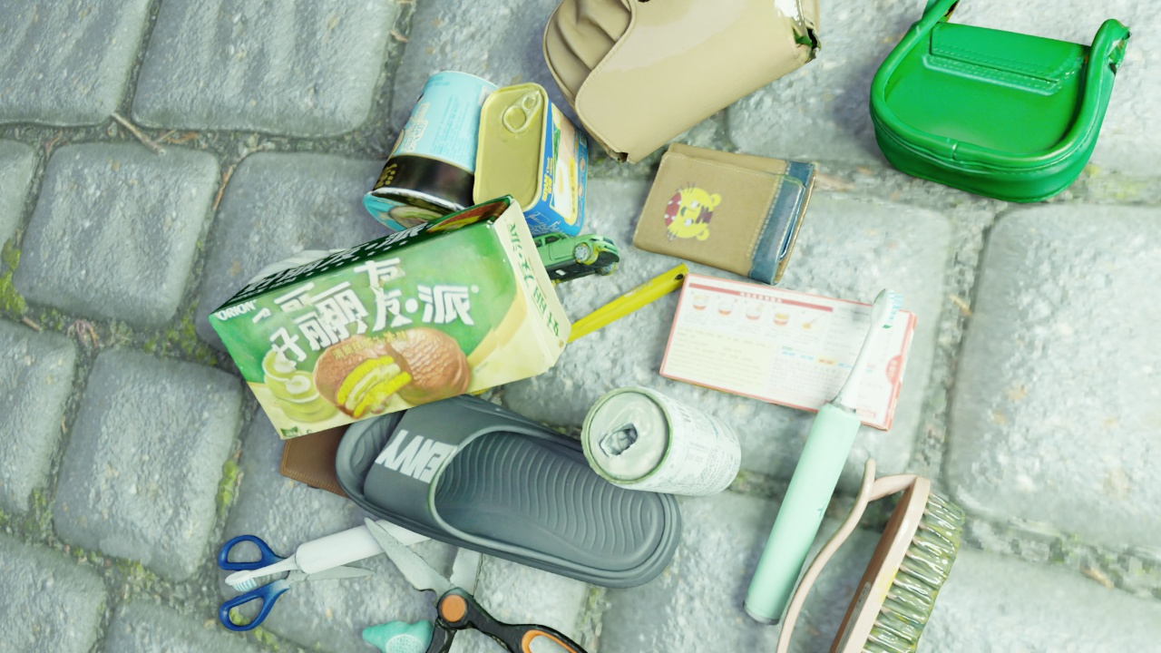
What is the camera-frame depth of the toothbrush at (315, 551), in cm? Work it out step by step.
Edge pixels: (226, 583), (406, 529)
Physical size across the view ~ 15.5 cm
Size in the image = sqrt((406 - 226)**2 + (583 - 529)**2) = 188 px
Focal length ~ 830 px
Depth = focal length * physical size / size in the image = 830 * 15.5 / 188 = 68.4 cm
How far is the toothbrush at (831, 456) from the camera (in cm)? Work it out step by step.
Edge pixels: (890, 291), (756, 622)
Physical size across the view ~ 22.2 cm
Size in the image = sqrt((890 - 756)**2 + (622 - 291)**2) = 357 px
Depth = focal length * physical size / size in the image = 830 * 22.2 / 357 = 51.6 cm
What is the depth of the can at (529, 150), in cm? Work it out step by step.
Edge pixels: (533, 83), (533, 235)
Physical size across the view ~ 11.8 cm
Size in the image = 235 - 83 = 152 px
Depth = focal length * physical size / size in the image = 830 * 11.8 / 152 = 64.4 cm
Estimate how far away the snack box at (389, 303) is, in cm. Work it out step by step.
Edge pixels: (238, 370), (547, 273)
Physical size across the view ~ 23.5 cm
Size in the image = sqrt((547 - 238)**2 + (370 - 273)**2) = 324 px
Depth = focal length * physical size / size in the image = 830 * 23.5 / 324 = 60.2 cm
